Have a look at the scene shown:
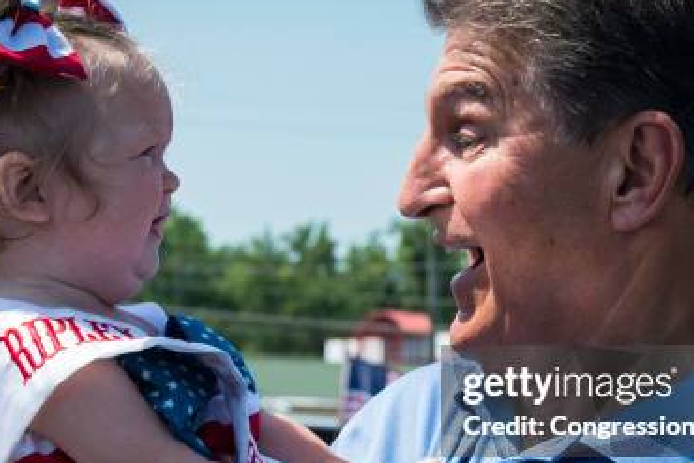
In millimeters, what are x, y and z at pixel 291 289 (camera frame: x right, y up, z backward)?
(-3153, -3314, -75913)

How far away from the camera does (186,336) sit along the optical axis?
2.22 meters

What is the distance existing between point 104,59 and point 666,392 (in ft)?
3.52

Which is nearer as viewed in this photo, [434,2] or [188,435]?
[188,435]

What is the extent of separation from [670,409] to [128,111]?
39.4 inches

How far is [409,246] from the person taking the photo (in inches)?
2553

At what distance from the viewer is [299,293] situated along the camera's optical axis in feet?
249

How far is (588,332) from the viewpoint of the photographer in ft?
7.44

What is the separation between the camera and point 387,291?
69.8 metres

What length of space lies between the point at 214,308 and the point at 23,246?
232 ft

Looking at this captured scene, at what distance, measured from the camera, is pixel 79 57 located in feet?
7.17

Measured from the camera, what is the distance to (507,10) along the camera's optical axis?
2290 millimetres

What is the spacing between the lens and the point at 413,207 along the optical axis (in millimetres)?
2310

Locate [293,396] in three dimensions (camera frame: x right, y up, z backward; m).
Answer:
(-2.18, -6.74, -54.27)

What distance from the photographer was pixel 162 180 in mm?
2254

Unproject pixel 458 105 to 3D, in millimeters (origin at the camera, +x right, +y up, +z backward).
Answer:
(191, 215, -2295)

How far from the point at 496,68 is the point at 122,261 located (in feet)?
2.33

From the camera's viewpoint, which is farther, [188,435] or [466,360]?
[466,360]

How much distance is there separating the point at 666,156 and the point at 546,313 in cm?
33

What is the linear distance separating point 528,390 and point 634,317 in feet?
0.72
